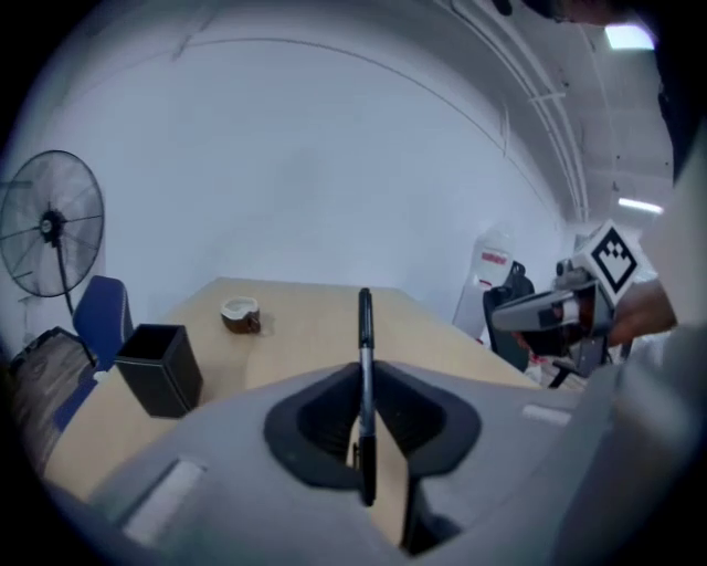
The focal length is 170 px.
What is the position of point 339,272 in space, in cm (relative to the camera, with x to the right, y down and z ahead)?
(-11.1, -5.1, 89.3)

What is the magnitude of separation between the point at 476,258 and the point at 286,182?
1424 mm

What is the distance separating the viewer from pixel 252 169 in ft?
1.978

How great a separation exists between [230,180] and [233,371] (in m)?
0.799

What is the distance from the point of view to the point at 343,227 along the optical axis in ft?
2.722

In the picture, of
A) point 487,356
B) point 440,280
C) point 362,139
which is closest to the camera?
point 487,356

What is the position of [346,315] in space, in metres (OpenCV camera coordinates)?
(-0.050, 0.120, 0.587)

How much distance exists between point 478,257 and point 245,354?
1.541m

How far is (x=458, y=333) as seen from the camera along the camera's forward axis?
0.575m

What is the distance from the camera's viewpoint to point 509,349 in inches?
26.50

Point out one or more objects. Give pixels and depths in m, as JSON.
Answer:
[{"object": "black marker", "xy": [365, 364], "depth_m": 0.104}]

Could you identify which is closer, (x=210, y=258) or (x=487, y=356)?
(x=487, y=356)

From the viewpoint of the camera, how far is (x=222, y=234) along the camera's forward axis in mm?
641

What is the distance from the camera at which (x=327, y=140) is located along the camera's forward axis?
2.197ft

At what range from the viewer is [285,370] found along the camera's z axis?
0.302 meters

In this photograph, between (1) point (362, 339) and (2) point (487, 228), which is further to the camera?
(2) point (487, 228)

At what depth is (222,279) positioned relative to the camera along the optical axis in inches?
26.49

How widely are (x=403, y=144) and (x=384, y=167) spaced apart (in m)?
0.210
